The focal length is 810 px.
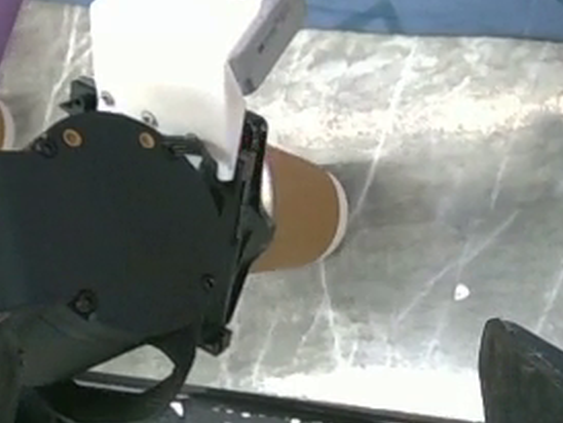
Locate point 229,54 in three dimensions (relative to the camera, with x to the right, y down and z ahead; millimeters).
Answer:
(-16, -47, 243)

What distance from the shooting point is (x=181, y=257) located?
19.5 cm

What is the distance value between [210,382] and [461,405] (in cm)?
17.9

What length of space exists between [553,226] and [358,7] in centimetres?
17.6

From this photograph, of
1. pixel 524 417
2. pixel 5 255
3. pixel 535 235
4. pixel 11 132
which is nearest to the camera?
pixel 524 417

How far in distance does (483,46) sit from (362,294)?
0.525 ft

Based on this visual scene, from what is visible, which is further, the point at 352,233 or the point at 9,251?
the point at 352,233

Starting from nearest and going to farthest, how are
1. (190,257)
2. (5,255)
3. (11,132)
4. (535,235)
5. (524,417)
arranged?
(524,417)
(5,255)
(190,257)
(535,235)
(11,132)

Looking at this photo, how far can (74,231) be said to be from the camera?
0.580 ft

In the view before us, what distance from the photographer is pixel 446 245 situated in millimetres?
462

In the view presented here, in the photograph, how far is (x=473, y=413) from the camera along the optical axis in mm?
451

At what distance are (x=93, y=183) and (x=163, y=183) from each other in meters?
0.020

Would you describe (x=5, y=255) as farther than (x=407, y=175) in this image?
No

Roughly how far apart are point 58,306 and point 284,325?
358 mm

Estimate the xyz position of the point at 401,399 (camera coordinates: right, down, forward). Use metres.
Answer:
(0.071, 0.111, 0.474)

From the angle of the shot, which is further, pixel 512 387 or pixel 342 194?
pixel 342 194

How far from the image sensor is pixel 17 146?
2.173 feet

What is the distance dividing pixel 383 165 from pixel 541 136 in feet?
0.308

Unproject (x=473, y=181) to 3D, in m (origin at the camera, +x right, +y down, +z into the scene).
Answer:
(0.107, -0.016, 0.455)

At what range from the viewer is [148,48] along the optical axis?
250 mm

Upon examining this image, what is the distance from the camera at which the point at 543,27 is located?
0.432 meters

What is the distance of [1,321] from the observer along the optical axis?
0.143 m

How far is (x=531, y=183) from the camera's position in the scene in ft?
1.434
